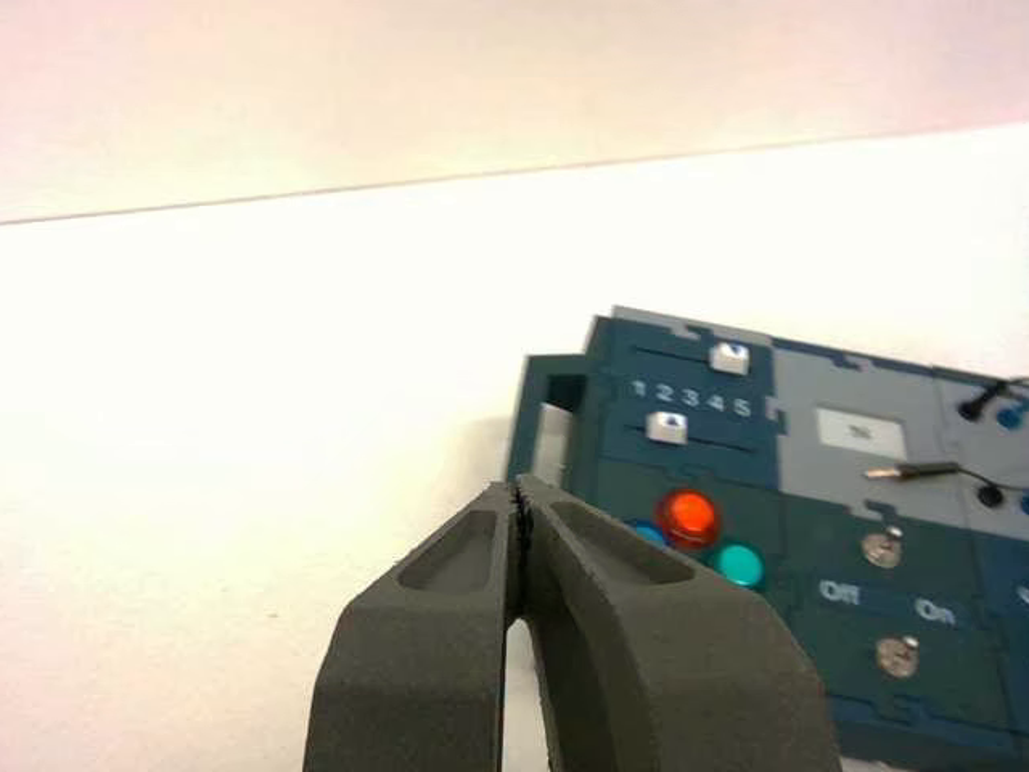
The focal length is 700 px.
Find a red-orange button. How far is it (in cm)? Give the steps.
Position in the image: (690, 517)
Edge pixels: (658, 519), (717, 519)
Size in pixels = 717 - 658 = 59 px
Actual size ~ 3.0 cm
Depth = focal length * actual size / size in pixels = 700 * 3.0 / 59 = 35.6 cm
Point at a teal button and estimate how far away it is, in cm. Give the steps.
Position in the image: (740, 562)
Edge pixels: (717, 553), (763, 576)
Size in pixels = sqrt((763 - 717)**2 + (576 - 553)**2) = 51 px
Actual size ~ 2.4 cm
Depth = focal length * actual size / size in pixels = 700 * 2.4 / 51 = 32.9 cm
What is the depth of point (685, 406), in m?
0.396
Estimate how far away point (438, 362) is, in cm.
50.7
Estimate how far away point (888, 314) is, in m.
0.560
